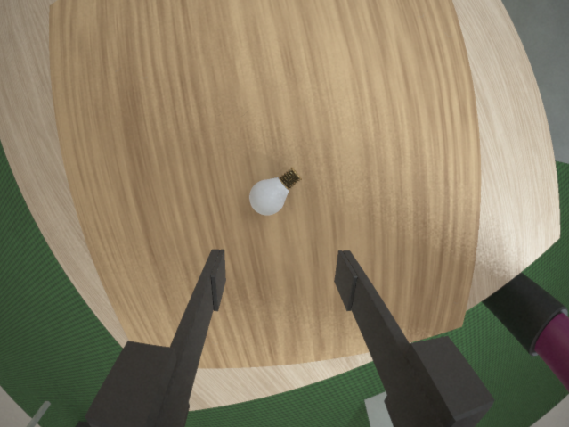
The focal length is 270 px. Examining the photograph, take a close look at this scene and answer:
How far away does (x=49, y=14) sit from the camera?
147 millimetres

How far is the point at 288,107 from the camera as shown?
0.609 ft

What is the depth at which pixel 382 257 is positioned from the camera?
0.219 metres

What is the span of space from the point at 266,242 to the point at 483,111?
0.222 meters

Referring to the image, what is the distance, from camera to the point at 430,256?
220 millimetres

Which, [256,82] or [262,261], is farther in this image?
[262,261]

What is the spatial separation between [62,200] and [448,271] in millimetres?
379

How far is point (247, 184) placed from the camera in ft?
0.660

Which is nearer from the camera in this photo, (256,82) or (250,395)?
(256,82)

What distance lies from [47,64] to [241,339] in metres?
0.338

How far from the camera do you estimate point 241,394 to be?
272 mm

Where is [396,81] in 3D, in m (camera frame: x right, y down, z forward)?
(0.087, -0.099, 0.179)

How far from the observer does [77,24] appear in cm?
15.5

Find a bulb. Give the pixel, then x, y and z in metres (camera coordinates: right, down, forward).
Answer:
(272, 192), at (-0.008, -0.014, 0.180)

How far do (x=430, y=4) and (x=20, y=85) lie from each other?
0.403 metres

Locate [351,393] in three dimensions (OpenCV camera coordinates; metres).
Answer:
(0.380, 0.967, 1.226)

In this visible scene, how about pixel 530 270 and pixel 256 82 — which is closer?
pixel 256 82

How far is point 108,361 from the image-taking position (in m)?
1.192
